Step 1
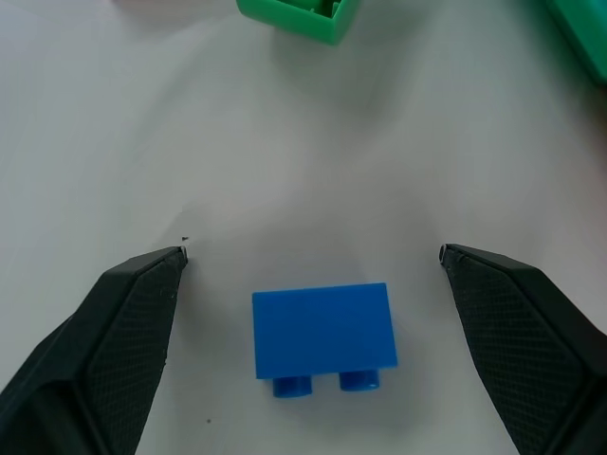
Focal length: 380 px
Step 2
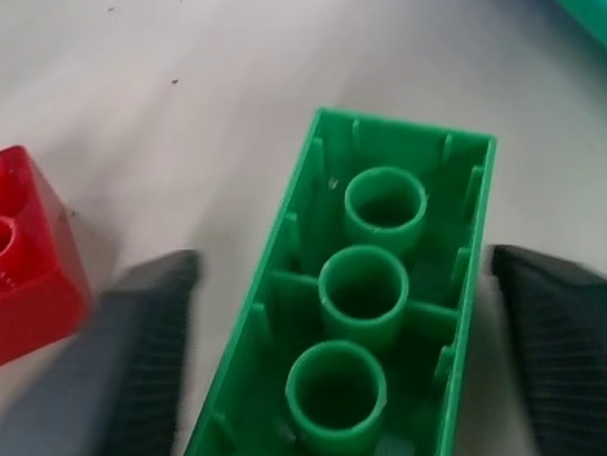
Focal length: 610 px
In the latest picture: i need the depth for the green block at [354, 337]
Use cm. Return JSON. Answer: {"estimate_cm": 8.6}
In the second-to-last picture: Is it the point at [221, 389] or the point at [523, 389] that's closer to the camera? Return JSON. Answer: {"estimate": "point at [523, 389]"}
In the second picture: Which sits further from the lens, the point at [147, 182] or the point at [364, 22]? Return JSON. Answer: {"estimate": "point at [364, 22]"}
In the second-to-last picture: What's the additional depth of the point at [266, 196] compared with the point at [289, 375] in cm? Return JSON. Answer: {"estimate_cm": 3.1}
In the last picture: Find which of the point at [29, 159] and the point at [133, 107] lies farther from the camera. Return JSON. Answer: {"estimate": "point at [133, 107]"}
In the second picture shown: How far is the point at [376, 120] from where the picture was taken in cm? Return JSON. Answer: {"estimate_cm": 10.2}
